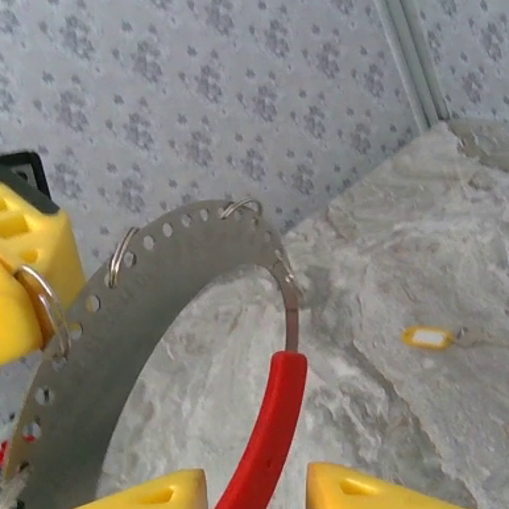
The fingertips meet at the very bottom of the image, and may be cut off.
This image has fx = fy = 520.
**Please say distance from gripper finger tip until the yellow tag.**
404 millimetres.

